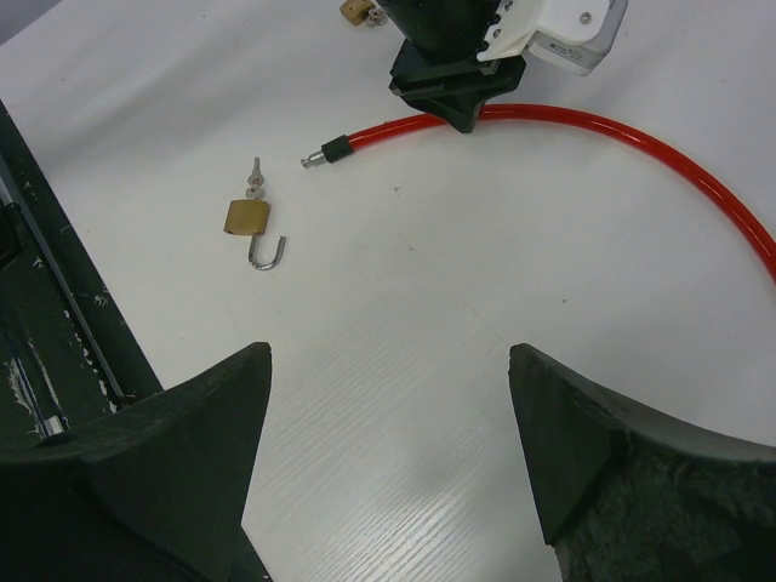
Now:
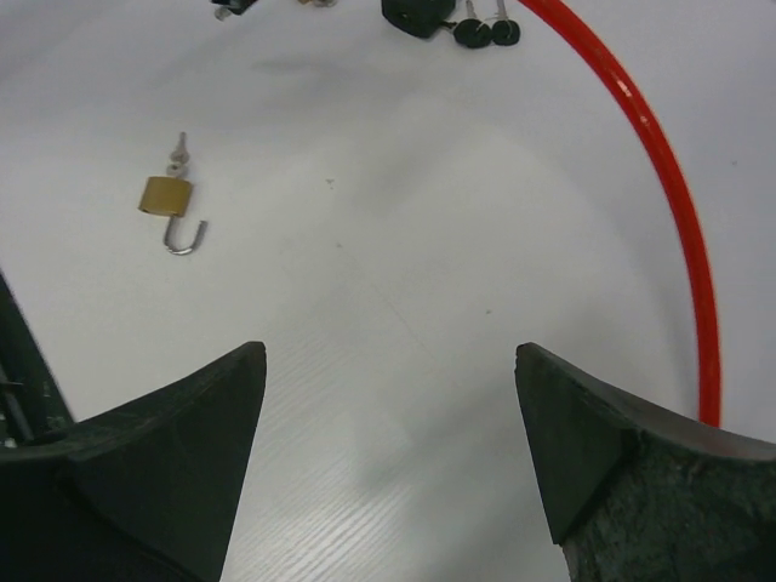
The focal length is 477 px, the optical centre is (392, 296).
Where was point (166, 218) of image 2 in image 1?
[249, 237]
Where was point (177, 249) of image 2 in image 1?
[260, 264]
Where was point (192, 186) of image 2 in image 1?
[270, 205]
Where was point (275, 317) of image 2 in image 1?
[356, 320]
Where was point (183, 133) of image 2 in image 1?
[257, 158]
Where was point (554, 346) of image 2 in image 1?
[635, 331]
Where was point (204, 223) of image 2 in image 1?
[283, 239]
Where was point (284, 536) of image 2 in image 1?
[381, 527]
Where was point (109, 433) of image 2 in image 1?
on the gripper
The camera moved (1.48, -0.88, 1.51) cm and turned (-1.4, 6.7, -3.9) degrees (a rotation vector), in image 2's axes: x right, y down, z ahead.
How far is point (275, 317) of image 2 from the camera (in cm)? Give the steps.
Match in image 1: (356, 320)
Lens distortion: small
With the camera's turn undone = (356, 320) rotated by (1.4, -6.7, 3.9) degrees = (298, 304)
Disparity in x = 298 − 275 = 23 px
Pixels from centre = 298 − 392 = -94 px
Depth = (focal length × move right − pixels from centre × move ahead) / disparity = (477 × 1.48 − (-94) × 1.51) / 23 = (705.96 − (-141.94)) / 23 = 847.9 / 23 = 36.9 cm
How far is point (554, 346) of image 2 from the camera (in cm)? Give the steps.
Match in image 1: (635, 331)
Lens distortion: small
With the camera's turn undone = (635, 331) rotated by (1.4, -6.7, 3.9) degrees = (566, 332)
Disparity in y = 332 − 346 = -14 px
Pixels from centre = 332 − 296 = 36 px
Depth = (focal length × move down − pixels from centre × move ahead) / disparity = (477 × (-0.88) − 36 × 1.51) / (-14) = (-419.76 − 54.36) / (-14) = -474.12 / (-14) = 33.9 cm
